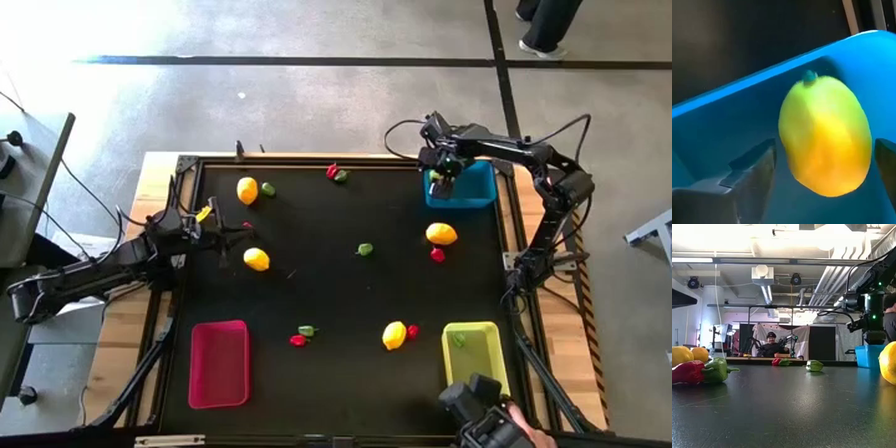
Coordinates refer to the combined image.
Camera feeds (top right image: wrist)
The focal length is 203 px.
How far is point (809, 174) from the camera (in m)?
0.099
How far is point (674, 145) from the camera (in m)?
0.120
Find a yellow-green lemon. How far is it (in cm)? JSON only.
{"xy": [824, 134], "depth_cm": 9.1}
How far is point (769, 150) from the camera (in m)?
0.091
